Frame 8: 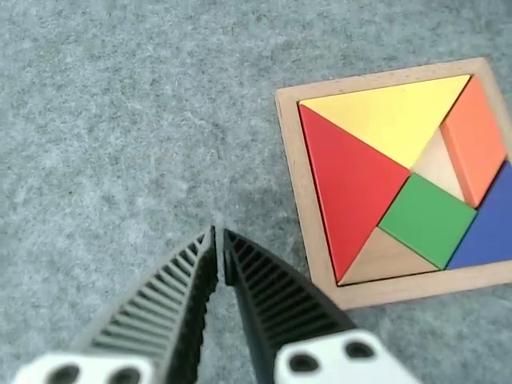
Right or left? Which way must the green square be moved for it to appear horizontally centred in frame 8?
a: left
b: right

a

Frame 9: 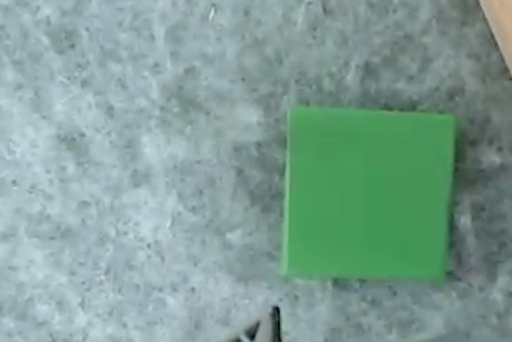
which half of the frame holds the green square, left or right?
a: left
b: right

b

